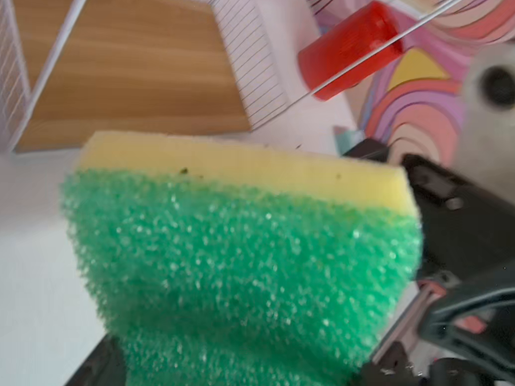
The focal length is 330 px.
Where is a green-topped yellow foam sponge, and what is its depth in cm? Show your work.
Pixel: (247, 253)
Edge pixels: (87, 288), (389, 316)
Size in pixels = sqrt((389 - 87)^2 + (316 - 288)^2) = 303 px
Physical size ≈ 6.4 cm
Depth = focal length * physical size / size in pixels = 330 * 6.4 / 303 = 7.0 cm
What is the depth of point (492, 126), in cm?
18.9
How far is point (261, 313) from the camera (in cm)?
7.1
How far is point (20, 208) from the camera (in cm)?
26.5
